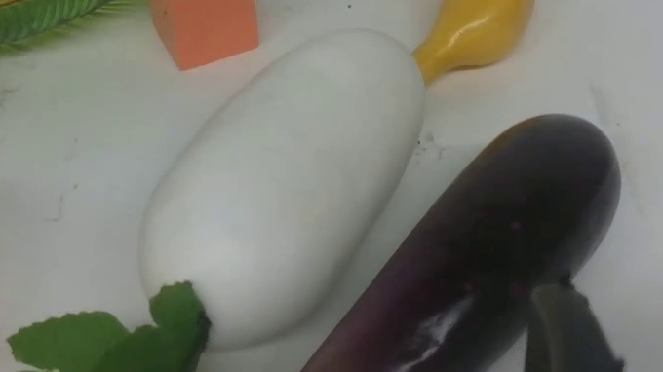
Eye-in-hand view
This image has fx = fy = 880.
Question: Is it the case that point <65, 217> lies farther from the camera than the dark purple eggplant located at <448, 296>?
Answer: yes

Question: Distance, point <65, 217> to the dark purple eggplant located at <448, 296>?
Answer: 5.5 in

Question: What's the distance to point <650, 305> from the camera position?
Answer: 10.6 in

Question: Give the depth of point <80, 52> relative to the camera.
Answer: 14.1 in

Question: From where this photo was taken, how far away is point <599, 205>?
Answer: 10.0 in

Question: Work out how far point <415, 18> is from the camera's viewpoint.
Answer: 14.5 in

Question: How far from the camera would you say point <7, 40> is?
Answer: 13.6 in

